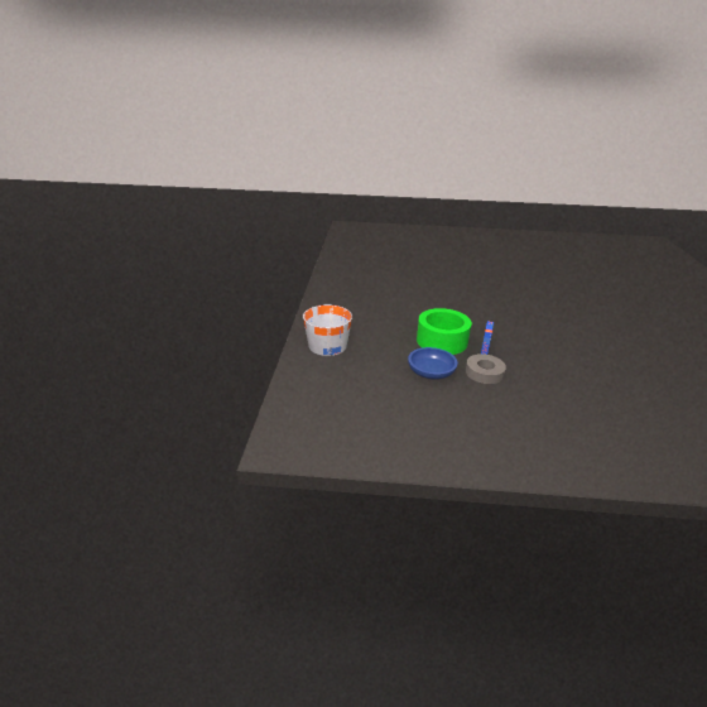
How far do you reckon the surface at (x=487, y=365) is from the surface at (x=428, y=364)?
4.3 in
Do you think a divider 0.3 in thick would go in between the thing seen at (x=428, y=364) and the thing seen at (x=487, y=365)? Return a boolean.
True
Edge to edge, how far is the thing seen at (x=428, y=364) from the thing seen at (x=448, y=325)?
0.6 in
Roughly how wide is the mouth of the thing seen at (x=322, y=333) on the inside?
3.6 in
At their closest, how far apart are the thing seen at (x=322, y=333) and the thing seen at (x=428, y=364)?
4.9 in
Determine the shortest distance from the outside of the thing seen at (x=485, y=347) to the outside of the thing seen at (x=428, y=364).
2.4 in
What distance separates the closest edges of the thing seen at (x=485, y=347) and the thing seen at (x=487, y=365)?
0.4 in
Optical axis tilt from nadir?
58 deg
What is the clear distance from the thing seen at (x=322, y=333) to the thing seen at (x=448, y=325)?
5.3 in
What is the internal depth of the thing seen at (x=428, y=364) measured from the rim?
0.6 in
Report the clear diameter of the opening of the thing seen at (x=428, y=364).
3.1 in
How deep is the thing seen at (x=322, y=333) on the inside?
2.5 in
